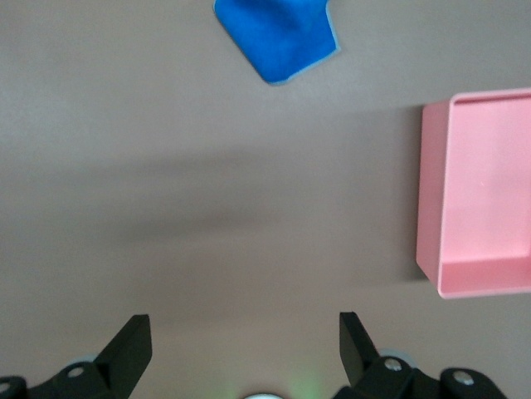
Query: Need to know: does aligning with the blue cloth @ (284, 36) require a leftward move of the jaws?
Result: no
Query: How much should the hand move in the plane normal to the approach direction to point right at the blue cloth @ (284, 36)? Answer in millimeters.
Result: It's 41 millimeters to the right and 269 millimeters up in the gripper's frame.
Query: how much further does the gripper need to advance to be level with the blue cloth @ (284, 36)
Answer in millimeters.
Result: Around 354 millimeters to go.
